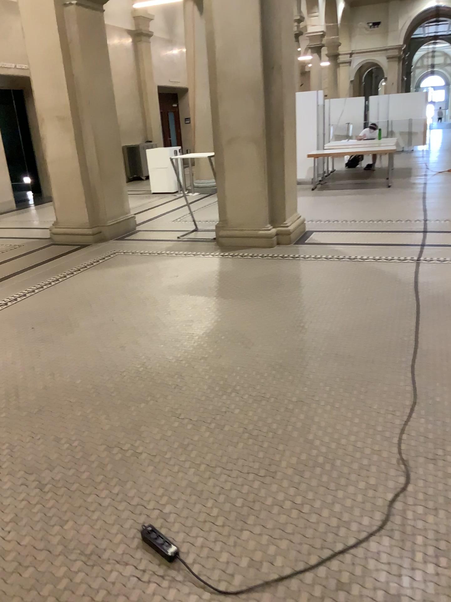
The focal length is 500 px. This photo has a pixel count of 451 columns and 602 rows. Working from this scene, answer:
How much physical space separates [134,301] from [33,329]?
35.6 inches

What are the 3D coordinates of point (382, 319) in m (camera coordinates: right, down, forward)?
(1.18, 0.19, 3.74)

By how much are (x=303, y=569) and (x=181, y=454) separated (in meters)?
0.84

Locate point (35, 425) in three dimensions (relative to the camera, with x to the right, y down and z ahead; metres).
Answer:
(-1.03, 0.71, 2.74)

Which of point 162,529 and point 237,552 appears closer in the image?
point 237,552

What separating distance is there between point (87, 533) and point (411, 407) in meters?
1.70

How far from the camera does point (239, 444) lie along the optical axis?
2.45 m

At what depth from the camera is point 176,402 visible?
2865 mm

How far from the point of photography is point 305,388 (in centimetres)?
291

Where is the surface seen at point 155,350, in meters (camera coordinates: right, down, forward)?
(-0.49, 0.39, 3.54)

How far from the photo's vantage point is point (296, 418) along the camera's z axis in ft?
8.60

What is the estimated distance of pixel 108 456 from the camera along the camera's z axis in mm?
2439

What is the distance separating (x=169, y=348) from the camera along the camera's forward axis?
356 cm

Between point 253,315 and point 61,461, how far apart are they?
6.61 feet

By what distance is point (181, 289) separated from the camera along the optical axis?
4.78m

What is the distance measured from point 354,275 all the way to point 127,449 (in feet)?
9.84

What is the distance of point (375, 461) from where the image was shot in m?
2.26

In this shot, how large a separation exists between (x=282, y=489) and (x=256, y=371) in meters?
1.07

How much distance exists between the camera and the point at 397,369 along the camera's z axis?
3039 mm
